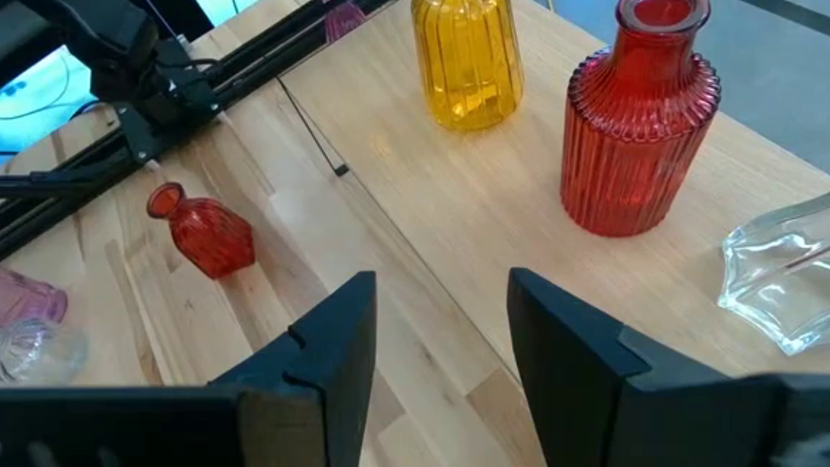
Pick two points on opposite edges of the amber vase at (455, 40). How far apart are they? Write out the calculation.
Real size ~ 5.7 cm
Edges: (416, 47), (514, 30)
Apparent size = sqrt((514 - 416)**2 + (47 - 30)**2) = 99 px
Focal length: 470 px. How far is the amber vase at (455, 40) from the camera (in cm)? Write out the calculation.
Distance = focal length * real size / apparent size = 470 * 5.7 / 99 = 27.1 cm
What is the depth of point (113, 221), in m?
0.56
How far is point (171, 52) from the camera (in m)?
0.65
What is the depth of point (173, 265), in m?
0.51
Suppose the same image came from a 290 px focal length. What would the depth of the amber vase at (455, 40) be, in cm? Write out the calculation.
Distance = focal length * real size / apparent size = 290 * 5.7 / 99 = 16.7 cm
